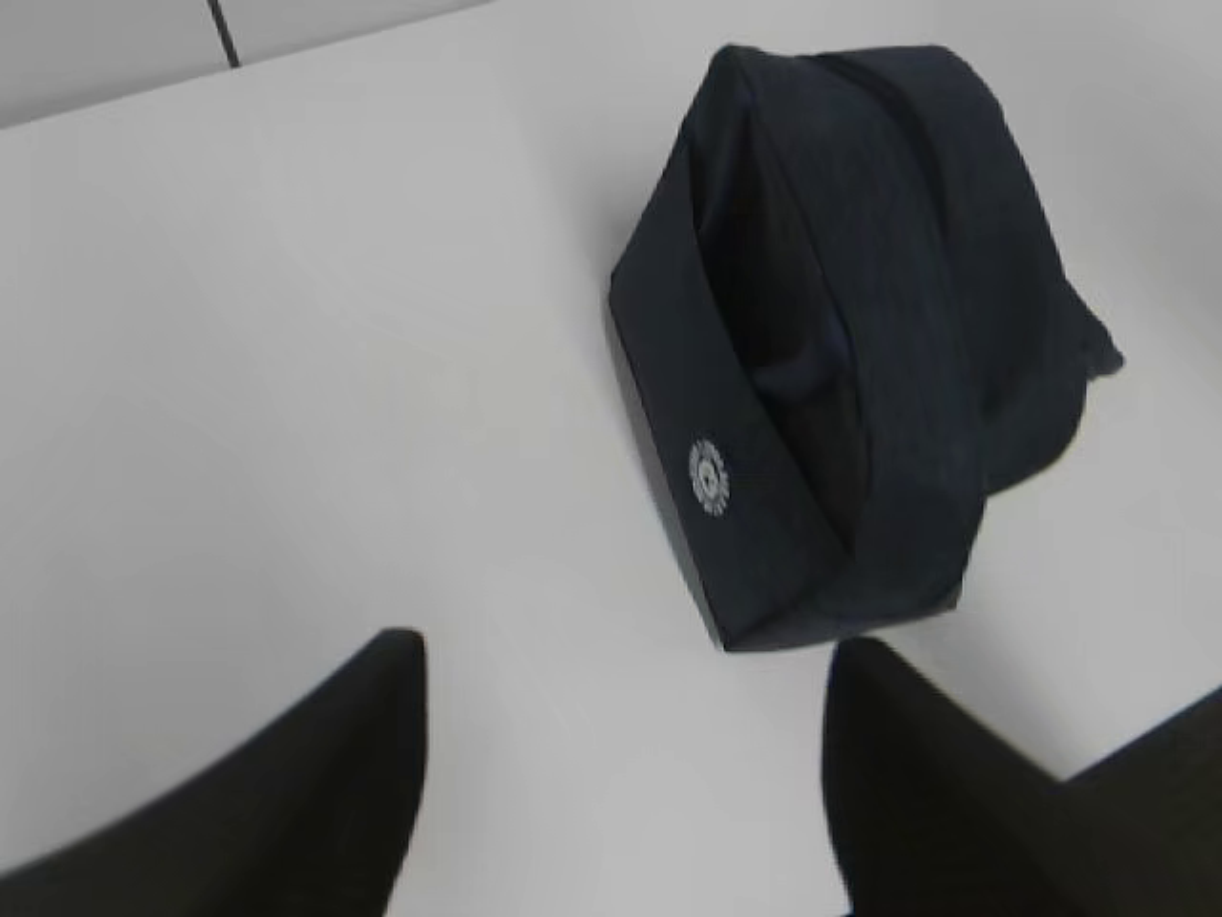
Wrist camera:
* **true width of the bag fabric located at (863, 344):** 19.9 centimeters
* **the bag fabric located at (863, 344) depth (from camera):** 31.0 centimeters
